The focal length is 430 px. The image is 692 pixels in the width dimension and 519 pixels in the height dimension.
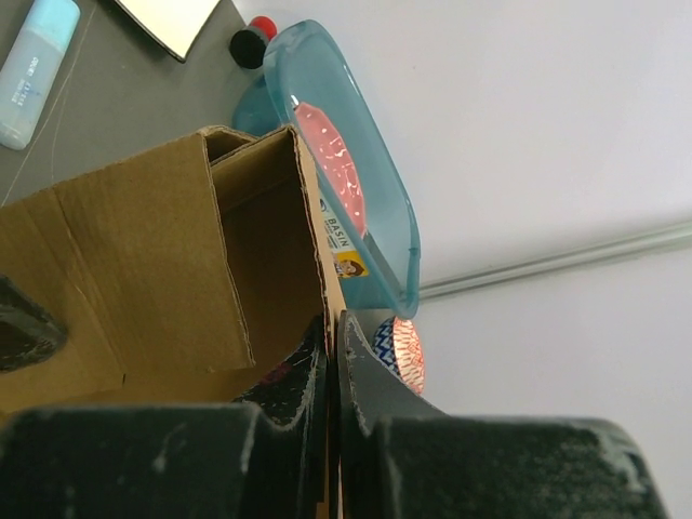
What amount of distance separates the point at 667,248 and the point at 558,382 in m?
0.30

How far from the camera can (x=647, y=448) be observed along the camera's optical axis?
509 mm

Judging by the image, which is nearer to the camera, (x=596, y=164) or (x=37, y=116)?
(x=37, y=116)

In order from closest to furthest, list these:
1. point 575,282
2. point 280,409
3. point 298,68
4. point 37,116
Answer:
point 280,409 → point 37,116 → point 298,68 → point 575,282

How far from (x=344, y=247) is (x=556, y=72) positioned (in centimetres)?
36.6

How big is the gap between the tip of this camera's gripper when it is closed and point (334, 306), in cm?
1.4

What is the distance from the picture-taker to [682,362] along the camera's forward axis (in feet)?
1.83

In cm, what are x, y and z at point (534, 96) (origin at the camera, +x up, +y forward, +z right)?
(22.6, 57.0, 25.6)

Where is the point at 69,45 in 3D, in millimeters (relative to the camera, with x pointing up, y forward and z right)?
(149, 288, -190)

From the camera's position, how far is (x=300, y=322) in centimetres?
15.8

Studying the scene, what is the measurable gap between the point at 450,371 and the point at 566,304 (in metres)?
0.22

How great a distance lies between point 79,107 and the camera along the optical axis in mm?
283

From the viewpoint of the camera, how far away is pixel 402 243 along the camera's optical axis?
690mm

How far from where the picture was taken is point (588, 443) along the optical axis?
3.2 cm

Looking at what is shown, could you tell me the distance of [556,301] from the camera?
27.96 inches

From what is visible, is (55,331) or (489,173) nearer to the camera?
(55,331)

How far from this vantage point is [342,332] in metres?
0.12

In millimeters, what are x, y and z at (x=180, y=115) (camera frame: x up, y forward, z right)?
(131, 372, -146)

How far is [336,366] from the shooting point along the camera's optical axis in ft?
0.33

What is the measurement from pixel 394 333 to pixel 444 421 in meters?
0.54

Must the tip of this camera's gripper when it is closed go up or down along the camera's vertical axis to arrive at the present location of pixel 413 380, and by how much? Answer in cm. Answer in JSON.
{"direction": "down", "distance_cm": 13.6}

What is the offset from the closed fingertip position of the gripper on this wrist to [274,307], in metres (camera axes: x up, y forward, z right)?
(0.003, 0.013, -0.024)

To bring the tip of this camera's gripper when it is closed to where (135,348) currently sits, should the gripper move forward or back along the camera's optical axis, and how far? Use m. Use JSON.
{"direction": "back", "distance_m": 0.024}

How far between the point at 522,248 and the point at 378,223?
0.27 metres

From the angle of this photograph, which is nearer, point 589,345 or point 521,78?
point 521,78

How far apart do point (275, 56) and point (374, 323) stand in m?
0.39

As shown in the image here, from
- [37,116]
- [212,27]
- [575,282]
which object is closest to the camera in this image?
[37,116]
